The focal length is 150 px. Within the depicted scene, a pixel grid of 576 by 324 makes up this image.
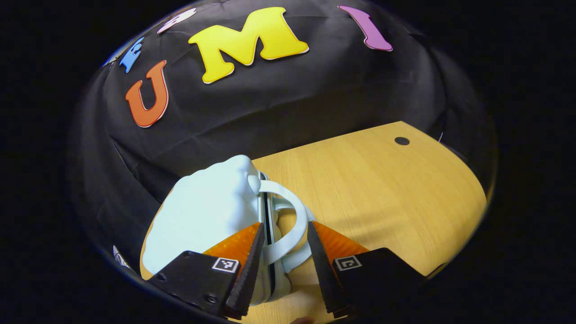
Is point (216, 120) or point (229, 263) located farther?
point (216, 120)

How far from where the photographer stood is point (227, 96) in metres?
0.374

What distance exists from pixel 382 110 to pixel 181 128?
775 millimetres

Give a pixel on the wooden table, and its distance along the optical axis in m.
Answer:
(383, 189), 0.262 m

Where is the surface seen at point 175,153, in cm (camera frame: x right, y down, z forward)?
(-47.4, -5.6, 47.9)

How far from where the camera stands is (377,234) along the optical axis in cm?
19.1

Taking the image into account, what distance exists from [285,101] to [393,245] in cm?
48.5

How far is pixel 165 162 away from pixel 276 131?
0.549 meters

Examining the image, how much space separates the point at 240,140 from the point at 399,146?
52.7cm

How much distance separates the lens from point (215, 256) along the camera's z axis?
72 mm

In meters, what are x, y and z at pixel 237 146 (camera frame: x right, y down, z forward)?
(-0.174, -0.076, 0.487)

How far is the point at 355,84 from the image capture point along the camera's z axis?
14.45 inches

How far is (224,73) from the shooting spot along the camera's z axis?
32.6 centimetres

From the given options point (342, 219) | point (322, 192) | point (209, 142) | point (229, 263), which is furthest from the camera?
point (209, 142)

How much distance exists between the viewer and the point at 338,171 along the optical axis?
0.353 meters

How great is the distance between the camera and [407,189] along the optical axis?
9.20 inches

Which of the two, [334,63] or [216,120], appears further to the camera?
[216,120]

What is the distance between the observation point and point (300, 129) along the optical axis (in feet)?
1.534

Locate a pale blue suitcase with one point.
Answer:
(202, 216)
